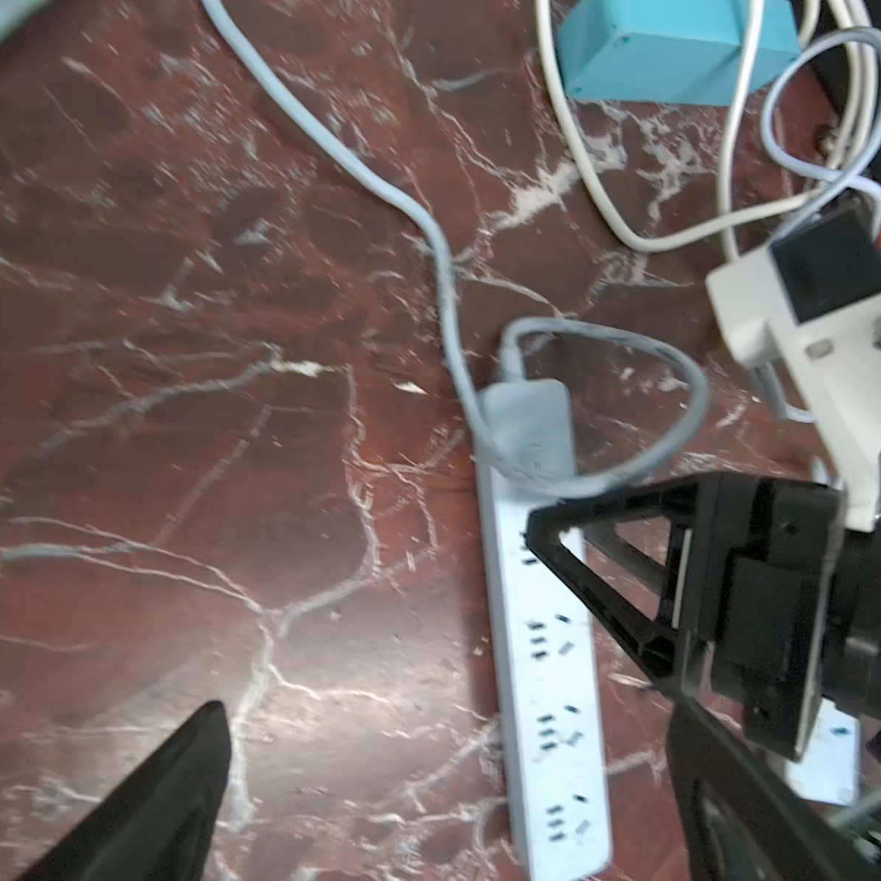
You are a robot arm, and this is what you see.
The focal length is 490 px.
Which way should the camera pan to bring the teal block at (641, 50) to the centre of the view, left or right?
right
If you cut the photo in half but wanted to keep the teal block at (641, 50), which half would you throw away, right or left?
left
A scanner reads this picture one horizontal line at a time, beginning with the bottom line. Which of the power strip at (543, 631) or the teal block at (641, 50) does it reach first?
the power strip
